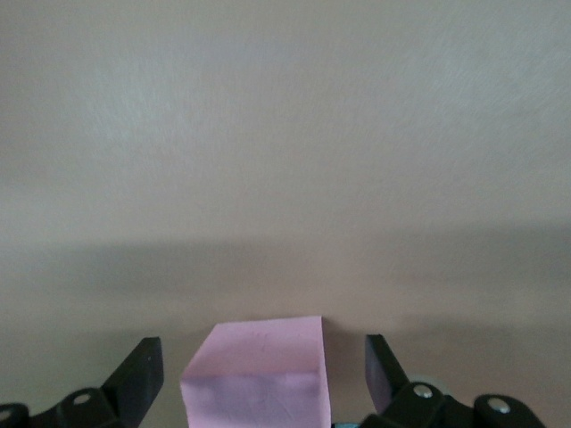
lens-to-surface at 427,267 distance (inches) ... 7.6
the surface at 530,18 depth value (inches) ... 6.8
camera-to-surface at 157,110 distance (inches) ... 8.0
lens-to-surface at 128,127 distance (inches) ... 8.2
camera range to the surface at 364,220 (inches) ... 7.7
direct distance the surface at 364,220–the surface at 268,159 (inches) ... 2.5
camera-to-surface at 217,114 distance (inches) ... 7.8
